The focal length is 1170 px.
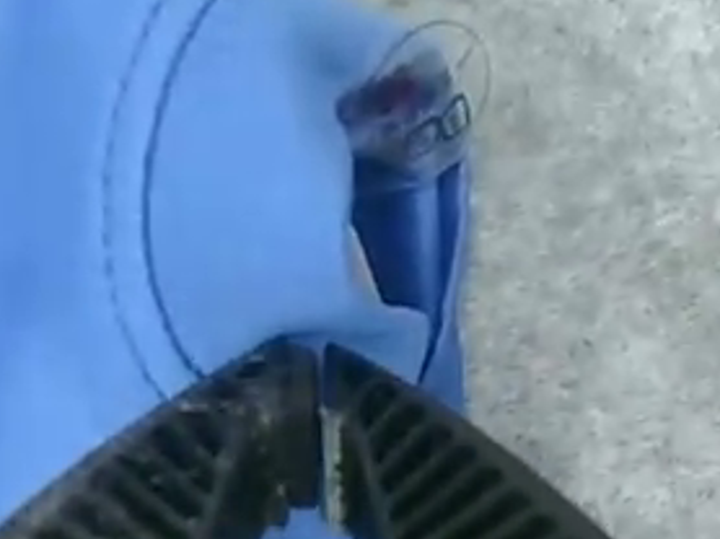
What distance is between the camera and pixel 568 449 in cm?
18.0

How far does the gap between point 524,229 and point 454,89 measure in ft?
0.077

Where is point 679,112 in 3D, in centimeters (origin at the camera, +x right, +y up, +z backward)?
(4.4, 2.2, -16.1)

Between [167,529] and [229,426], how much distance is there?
0.017 metres

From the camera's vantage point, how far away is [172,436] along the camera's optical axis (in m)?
0.115

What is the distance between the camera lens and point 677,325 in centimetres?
17.3

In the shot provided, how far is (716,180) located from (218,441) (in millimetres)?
86

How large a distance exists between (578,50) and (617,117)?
11mm

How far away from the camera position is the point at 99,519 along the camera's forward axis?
103mm

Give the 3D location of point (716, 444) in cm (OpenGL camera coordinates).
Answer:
(5.4, -2.7, -18.0)

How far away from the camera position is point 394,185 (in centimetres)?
15.2

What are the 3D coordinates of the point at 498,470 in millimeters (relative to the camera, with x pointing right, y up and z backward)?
(13, -19, -110)

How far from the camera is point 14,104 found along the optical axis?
15.0 cm

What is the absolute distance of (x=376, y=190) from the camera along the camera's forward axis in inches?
6.01

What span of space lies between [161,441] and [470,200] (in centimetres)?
6.6

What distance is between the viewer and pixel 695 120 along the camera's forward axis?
0.531 ft

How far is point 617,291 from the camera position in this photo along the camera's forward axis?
0.171 metres
